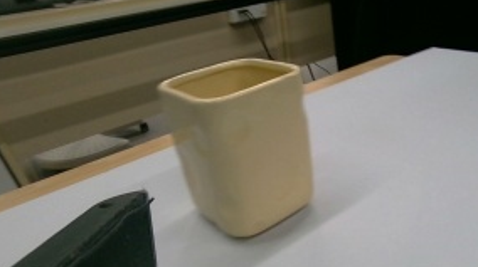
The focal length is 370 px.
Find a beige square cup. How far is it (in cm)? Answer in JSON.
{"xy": [231, 103], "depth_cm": 21.1}
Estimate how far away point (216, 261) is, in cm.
25.3
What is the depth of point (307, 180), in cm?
27.7
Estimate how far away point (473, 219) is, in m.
0.257
